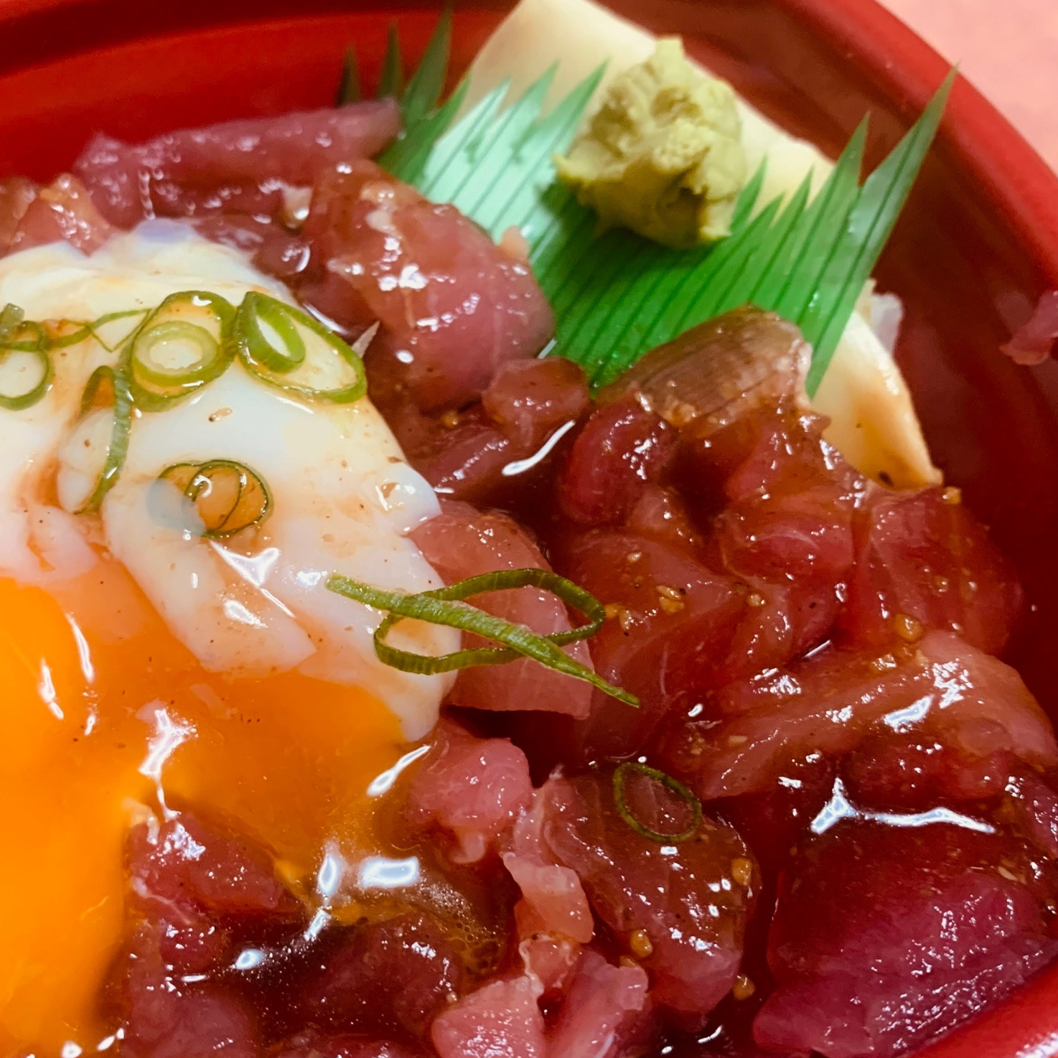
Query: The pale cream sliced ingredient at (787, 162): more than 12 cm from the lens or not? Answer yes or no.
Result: Yes.
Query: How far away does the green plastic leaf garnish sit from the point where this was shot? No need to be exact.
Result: Roughly 16 cm.
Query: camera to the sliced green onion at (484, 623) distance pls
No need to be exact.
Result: Estimated at 12 cm.
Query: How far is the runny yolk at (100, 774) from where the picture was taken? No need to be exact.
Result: Approximately 12 cm.
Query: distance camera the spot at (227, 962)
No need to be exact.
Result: Close to 12 cm.
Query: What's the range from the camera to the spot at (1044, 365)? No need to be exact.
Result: Looks like 14 cm.
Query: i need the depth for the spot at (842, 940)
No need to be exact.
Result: Approximately 12 cm.
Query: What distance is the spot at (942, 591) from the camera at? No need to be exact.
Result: Around 13 cm.
